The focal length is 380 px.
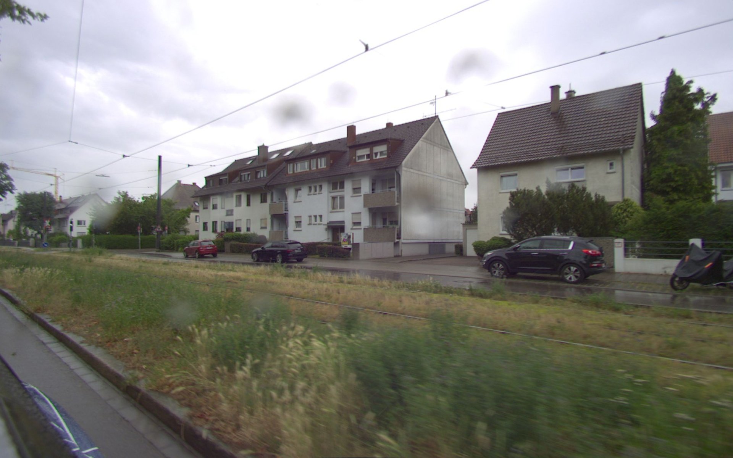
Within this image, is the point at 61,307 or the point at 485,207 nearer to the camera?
the point at 61,307

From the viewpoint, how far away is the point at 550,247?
14290 millimetres

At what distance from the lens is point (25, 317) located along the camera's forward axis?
23.9 ft

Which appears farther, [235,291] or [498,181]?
[498,181]

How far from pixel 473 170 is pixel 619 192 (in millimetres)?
8245

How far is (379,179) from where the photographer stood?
107 feet

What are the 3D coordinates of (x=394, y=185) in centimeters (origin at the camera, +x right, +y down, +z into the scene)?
(281, -341, 3166)

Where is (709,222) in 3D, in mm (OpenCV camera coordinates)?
(13471, -205, 14734)

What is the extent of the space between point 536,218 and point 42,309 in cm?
1721

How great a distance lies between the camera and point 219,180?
47.6m

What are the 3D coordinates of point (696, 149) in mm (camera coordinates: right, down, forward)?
(19511, -4440, 22158)

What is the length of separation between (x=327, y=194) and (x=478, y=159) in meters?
14.3

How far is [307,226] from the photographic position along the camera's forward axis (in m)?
36.6

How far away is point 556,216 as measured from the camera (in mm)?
16791

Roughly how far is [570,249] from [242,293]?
1124cm

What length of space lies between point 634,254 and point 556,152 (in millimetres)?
7867

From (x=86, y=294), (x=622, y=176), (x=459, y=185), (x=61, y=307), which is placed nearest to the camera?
(x=61, y=307)

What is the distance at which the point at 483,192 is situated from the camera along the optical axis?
25337mm

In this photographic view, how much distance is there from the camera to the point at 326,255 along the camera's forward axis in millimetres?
27692

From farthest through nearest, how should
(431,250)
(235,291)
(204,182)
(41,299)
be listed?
(204,182) → (431,250) → (235,291) → (41,299)

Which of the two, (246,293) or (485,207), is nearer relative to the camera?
(246,293)

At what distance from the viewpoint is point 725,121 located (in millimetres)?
34989

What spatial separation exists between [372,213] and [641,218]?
62.8 ft
